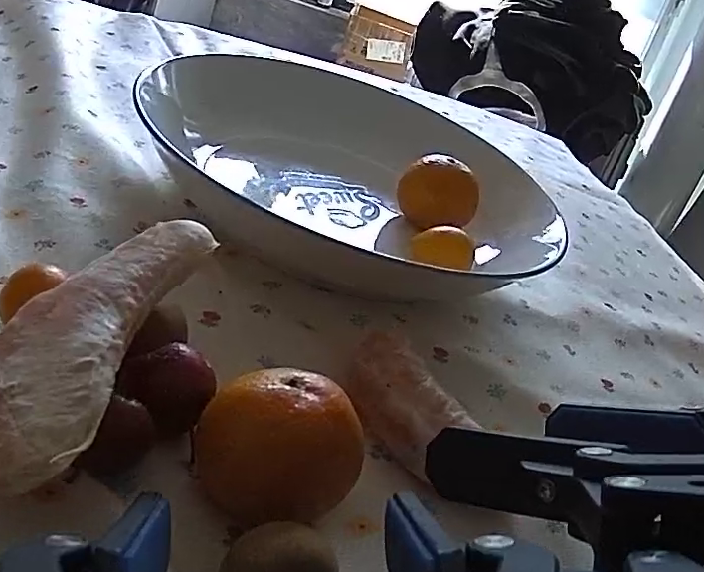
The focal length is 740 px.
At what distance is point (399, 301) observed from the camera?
28.9cm

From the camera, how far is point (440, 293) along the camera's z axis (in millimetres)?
277

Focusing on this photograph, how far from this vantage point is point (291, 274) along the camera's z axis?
0.919 feet

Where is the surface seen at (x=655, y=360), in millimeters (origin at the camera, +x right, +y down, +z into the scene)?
(152, 35, 346)

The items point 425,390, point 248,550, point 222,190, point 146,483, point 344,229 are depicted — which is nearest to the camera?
point 248,550

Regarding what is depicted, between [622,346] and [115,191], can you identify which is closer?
[115,191]

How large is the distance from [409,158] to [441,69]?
37.61 inches

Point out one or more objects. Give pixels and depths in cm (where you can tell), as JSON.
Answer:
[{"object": "long peeled pomelo segment", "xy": [82, 357], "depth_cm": 16.0}, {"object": "small orange", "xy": [29, 289]}]

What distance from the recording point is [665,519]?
0.117 m

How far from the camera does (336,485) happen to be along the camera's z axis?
179 mm

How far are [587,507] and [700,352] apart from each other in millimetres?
287

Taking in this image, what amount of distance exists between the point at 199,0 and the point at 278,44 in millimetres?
384

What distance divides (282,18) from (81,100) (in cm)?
256.8

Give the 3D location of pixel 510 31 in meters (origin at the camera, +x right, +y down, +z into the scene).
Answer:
(0.290, -0.457, 1.256)

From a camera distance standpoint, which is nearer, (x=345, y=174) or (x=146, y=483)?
(x=146, y=483)

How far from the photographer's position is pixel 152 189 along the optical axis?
298 millimetres

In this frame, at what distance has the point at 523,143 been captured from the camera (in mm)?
589

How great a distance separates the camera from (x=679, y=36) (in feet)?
4.814
